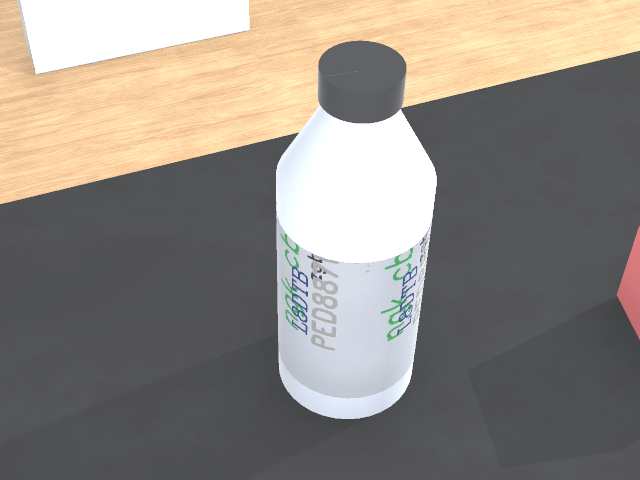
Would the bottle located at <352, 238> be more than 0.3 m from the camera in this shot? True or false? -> True.
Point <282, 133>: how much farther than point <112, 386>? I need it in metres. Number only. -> 1.119
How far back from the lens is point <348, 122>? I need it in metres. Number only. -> 0.353
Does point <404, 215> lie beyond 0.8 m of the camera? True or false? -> False.
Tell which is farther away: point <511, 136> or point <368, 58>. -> point <511, 136>
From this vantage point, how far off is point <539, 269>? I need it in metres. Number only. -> 0.509
